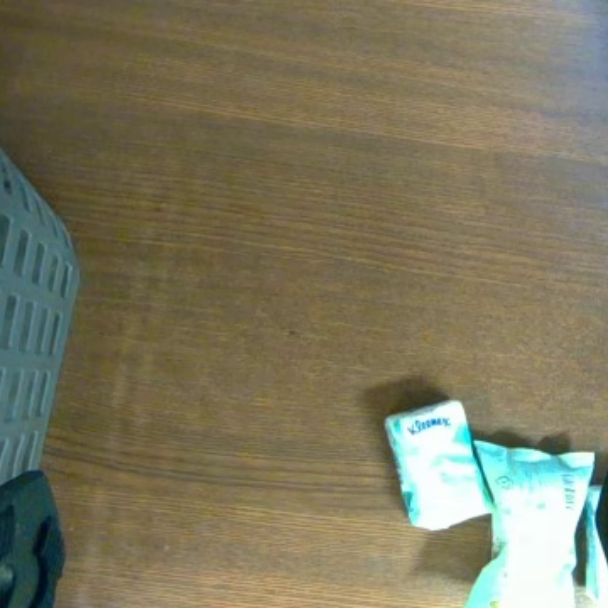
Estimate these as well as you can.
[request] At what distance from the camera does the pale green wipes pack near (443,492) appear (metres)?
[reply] approx. 0.36 metres
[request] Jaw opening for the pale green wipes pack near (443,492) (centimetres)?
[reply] approx. 5 centimetres
